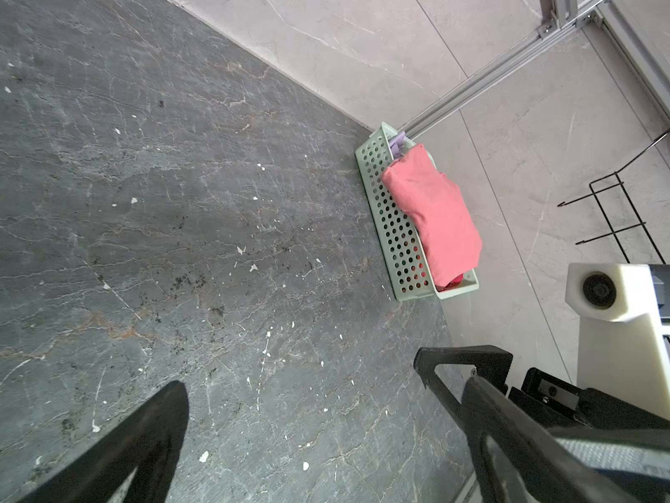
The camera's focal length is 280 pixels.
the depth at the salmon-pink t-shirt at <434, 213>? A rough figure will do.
0.50 metres
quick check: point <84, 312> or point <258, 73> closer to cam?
point <84, 312>
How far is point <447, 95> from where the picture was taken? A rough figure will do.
0.71 metres
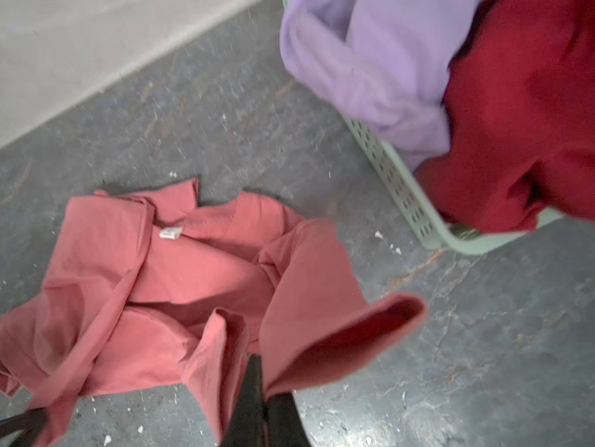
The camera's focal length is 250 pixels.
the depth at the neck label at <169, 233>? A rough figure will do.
0.30 metres
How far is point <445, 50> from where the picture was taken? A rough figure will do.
0.17 metres
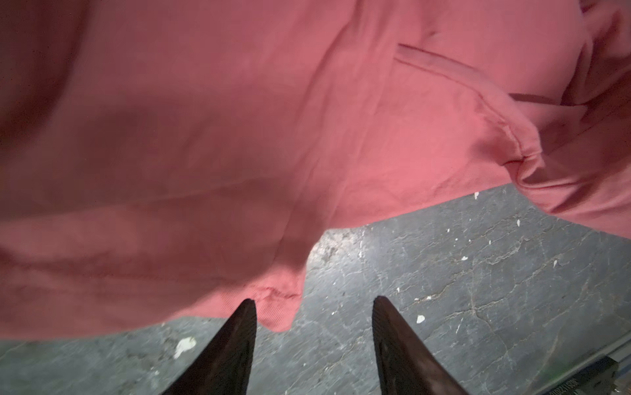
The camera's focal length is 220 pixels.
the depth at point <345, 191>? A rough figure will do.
0.12 metres
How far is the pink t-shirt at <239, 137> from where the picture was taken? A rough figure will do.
0.10 metres
